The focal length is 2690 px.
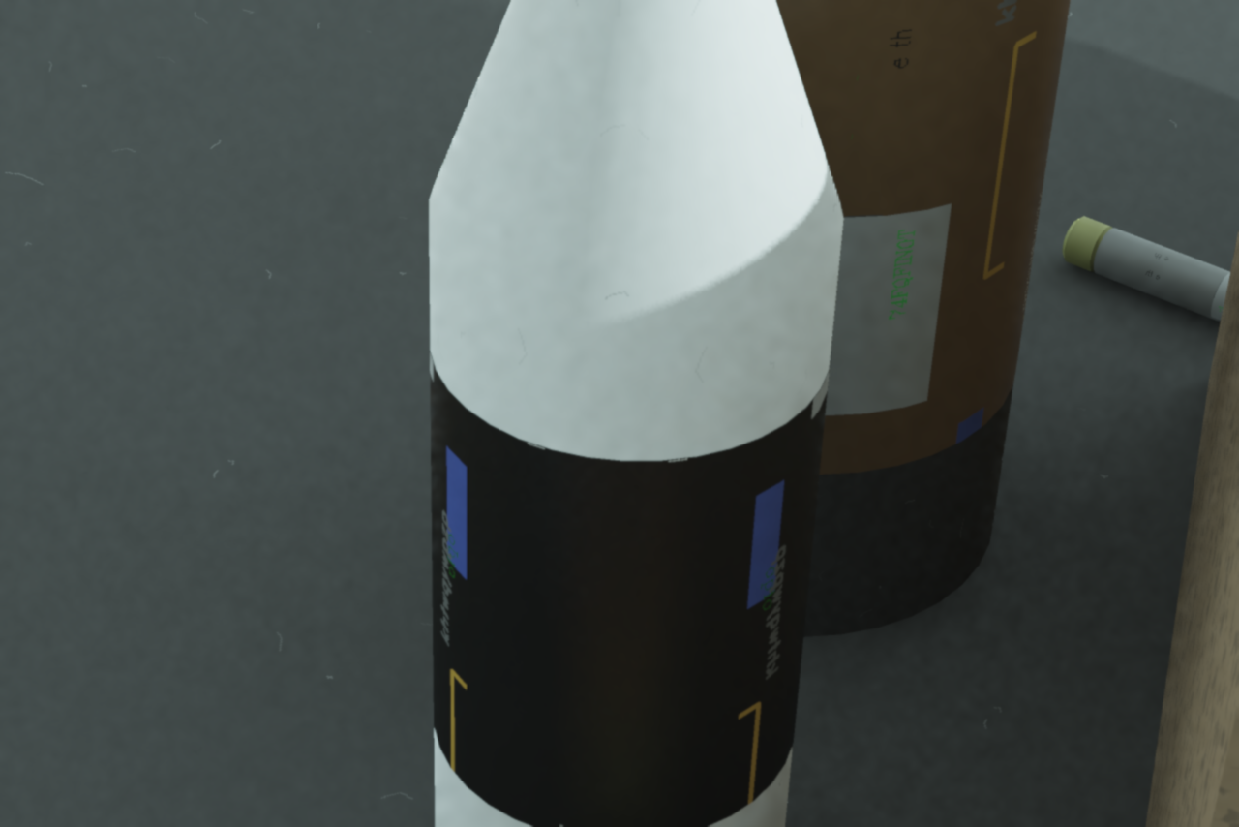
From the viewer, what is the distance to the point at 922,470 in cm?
50.9

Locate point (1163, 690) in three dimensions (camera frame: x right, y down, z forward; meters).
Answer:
(0.104, 0.053, 0.516)

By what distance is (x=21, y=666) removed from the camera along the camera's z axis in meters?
0.511

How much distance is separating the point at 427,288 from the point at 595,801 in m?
0.225

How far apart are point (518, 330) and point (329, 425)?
0.211m

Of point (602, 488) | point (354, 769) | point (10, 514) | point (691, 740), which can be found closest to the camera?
point (602, 488)

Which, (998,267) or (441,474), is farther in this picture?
(998,267)

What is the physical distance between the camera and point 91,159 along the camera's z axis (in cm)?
66.2

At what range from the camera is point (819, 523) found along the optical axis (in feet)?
1.669

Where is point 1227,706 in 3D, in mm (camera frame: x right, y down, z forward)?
(65, 31, 287)

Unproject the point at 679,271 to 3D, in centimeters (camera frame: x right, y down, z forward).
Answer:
(0.8, -1.9, 36.3)

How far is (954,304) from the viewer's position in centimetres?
48.8

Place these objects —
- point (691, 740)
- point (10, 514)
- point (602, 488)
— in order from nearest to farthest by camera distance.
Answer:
point (602, 488)
point (691, 740)
point (10, 514)

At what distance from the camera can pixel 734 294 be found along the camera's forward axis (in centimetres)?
36.7

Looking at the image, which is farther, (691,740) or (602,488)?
(691,740)

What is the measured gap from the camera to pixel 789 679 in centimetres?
42.5

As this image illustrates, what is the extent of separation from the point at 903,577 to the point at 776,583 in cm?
12.2

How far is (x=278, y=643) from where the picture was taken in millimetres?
518

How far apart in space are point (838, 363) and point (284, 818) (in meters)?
0.129

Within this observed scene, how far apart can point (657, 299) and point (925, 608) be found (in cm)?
18.6

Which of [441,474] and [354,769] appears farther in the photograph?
[354,769]

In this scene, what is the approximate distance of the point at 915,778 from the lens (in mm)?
494

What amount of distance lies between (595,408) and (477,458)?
0.98 inches
